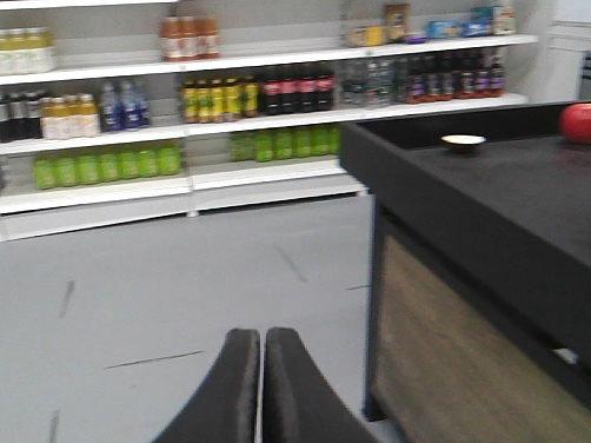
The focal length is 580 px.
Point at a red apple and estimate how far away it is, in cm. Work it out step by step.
Pixel: (586, 123)
Edges: (586, 103), (586, 143)
Size in pixels = 143 - 103 = 40 px
Physical size ≈ 8.4 cm
Depth = focal length × physical size / size in pixels = 580 × 8.4 / 40 = 121.8 cm
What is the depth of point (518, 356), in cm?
83.5
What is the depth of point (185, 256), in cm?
245.5
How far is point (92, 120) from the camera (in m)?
2.683
